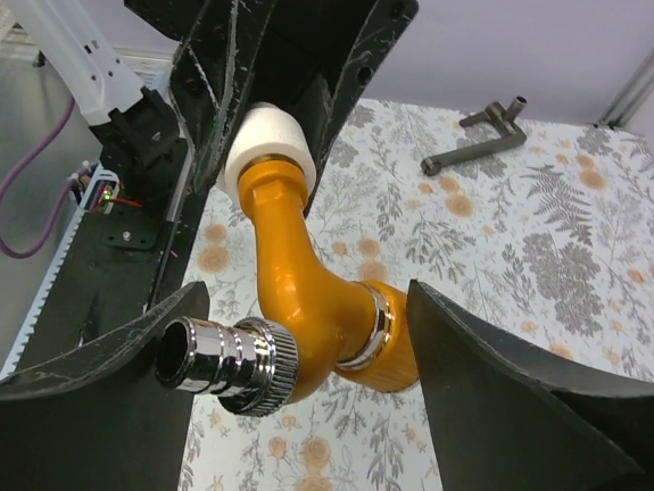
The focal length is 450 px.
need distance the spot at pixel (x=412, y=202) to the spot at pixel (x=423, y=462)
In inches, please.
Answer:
~13.4 inches
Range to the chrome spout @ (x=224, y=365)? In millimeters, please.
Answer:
~96 millimeters
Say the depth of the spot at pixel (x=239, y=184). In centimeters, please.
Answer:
~17.2 centimeters
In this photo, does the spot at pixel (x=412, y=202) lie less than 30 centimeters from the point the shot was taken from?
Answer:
no
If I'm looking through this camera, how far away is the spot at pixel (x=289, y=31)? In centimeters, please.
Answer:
~21.4 centimeters
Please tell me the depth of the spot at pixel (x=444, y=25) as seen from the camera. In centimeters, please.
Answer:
~71.2 centimeters
